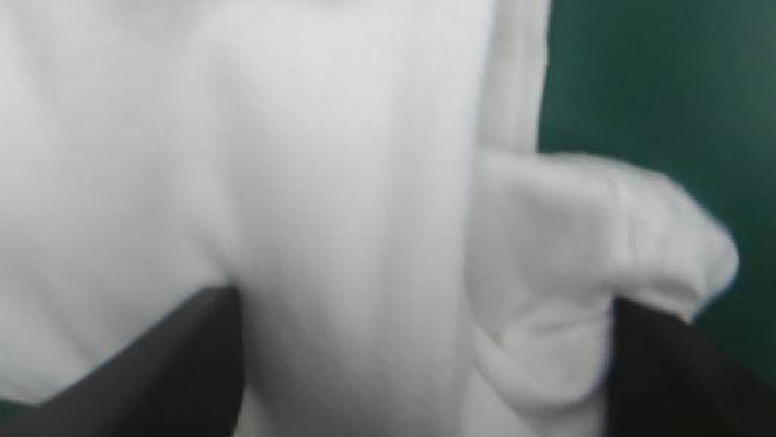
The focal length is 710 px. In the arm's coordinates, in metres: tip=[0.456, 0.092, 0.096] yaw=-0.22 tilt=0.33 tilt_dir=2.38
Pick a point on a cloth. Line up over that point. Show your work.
Cloth: at (253, 59)
Going straight down, the gripper lands at: (424, 337)
Offset right in the picture: about -0.030 m
Offset up in the picture: about 0.047 m
Picture right, in the arm's axes = (cos(yaw), sin(yaw)) = (cos(-0.22), sin(-0.22)) = (0.976, -0.218)
Picture up, in the arm's axes = (-sin(yaw), cos(yaw)) = (0.218, 0.976)
Move = offset right * picture right + offset up * picture up = -0.030 * (0.976, -0.218) + 0.047 * (0.218, 0.976) = (-0.019, 0.052) m
New position = tip + move = (0.456, 0.092) + (-0.019, 0.052) = (0.437, 0.144) m
Length of the move = sqrt((-0.019)^2 + 0.052^2) = 0.055 m
Already lined up (within 0.02 m)? 0.055 >= 0.02, so no
